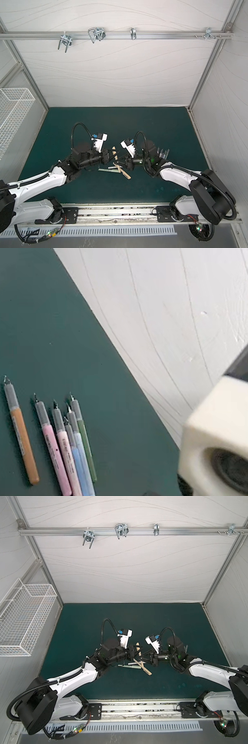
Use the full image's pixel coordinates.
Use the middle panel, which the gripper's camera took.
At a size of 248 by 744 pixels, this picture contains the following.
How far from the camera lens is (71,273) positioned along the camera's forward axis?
759mm

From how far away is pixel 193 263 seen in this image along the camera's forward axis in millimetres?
658

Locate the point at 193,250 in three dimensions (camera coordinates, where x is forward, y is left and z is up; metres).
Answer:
(0.656, -0.116, 0.192)

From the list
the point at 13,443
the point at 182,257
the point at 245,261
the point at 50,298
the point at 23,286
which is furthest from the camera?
the point at 182,257

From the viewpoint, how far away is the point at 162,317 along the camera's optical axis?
0.69m

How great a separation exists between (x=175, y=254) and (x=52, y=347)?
29.8 centimetres

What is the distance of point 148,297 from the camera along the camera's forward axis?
696 mm

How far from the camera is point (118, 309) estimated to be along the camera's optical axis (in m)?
0.72

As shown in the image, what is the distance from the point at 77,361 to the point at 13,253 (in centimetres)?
19.5

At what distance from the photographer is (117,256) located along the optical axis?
715 millimetres

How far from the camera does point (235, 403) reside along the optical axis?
3.63 inches

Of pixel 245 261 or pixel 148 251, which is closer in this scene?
pixel 245 261

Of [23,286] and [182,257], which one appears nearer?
[23,286]

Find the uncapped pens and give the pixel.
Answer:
(67, 457)

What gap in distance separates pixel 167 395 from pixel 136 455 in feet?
0.67

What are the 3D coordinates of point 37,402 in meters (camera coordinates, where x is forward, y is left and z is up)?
(0.407, 0.105, -0.035)

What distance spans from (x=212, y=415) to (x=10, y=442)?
298 mm

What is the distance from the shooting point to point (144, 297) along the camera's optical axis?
69.9cm
